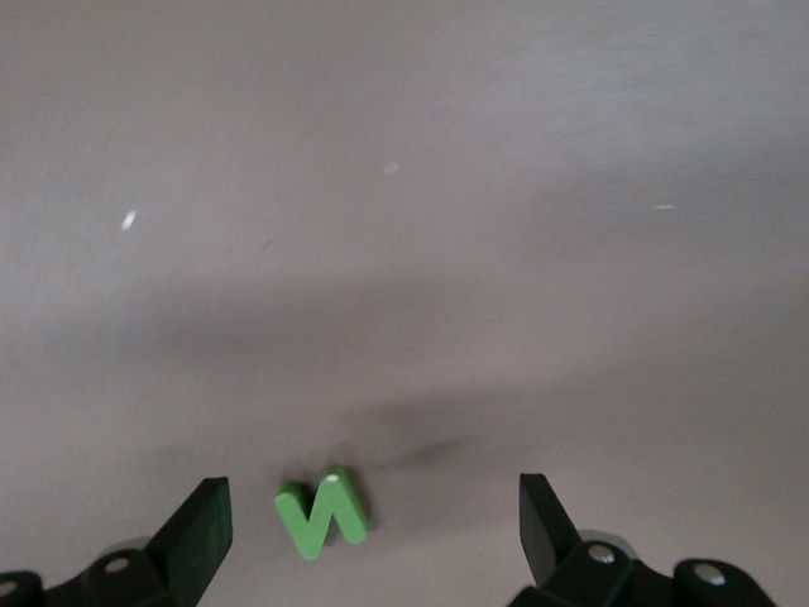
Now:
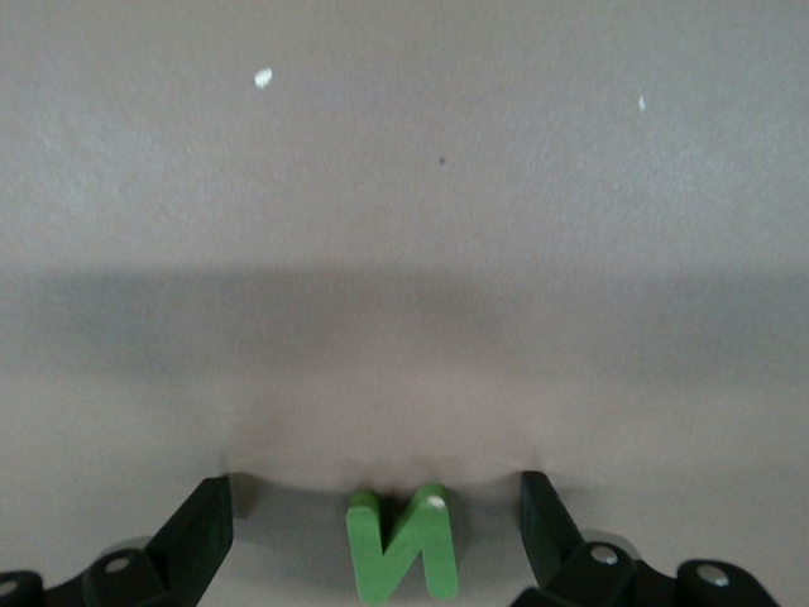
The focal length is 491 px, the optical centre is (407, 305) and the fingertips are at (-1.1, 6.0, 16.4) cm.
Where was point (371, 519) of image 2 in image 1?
[293, 499]
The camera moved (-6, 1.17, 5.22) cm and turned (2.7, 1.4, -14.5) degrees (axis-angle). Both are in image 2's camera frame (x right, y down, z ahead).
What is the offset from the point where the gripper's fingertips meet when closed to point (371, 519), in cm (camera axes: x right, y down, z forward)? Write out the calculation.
Same point in image 1: (293, 499)
Lens distortion: small
Corrected for the turn = (293, 499) rotated by (-2.7, -1.4, 14.5) degrees = (229, 490)
Disparity in x = 229 - 371 = -142 px
Pixels from centre = 229 - 407 = -178 px
Depth = (focal length · move right - pixels from centre · move ahead) / disparity = (491 · (-6) - (-178) · 5.22) / (-142) = (-2946 - (-929.16)) / (-142) = -2016.84 / (-142) = 14.2 cm
Right of the camera = (x - centre x) · depth / focal length = (371 - 407) · 14.2 / 491 = -1.0 cm
Down from the camera = (y - centre y) · depth / focal length = (519 - 305) · 14.2 / 491 = 6.2 cm
From the fingertips = (right, down, depth) - fingertips = (-1.0, 6.2, 14.2) - (-1.1, 6.0, 16.4) = (0.1, 0.2, -2.2) cm
Would the fingertips close on that exact spot? yes
